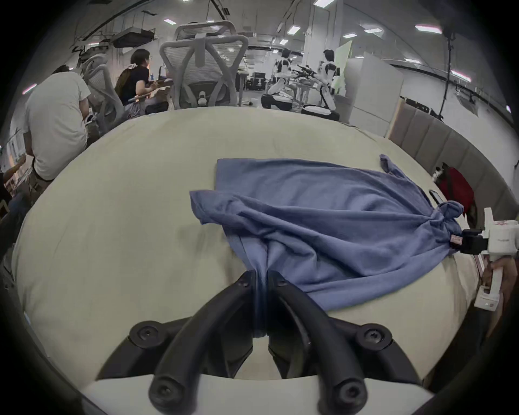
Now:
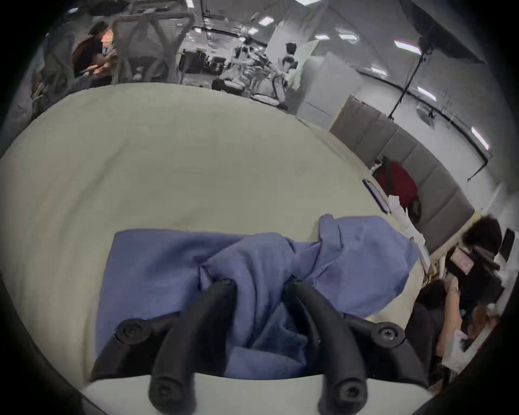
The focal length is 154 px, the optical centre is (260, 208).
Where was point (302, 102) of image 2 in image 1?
[352, 108]
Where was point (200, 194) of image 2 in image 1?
hidden
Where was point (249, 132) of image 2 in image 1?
[341, 159]
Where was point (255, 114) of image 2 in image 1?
[331, 136]
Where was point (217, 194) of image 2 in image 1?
hidden
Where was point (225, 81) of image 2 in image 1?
[274, 96]
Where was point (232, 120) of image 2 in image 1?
[321, 147]
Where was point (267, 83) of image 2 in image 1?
[314, 93]
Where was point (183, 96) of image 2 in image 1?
[262, 122]
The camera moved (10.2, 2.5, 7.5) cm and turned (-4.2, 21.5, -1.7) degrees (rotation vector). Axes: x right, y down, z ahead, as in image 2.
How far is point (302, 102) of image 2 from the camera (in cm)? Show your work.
Same point in image 1: (352, 108)
Lens distortion: too large to triangulate
Estimated depth ≈ 244.6 cm
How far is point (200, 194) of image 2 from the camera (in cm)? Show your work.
Same point in image 1: hidden, so can't triangulate
Estimated depth ≈ 16.5 cm
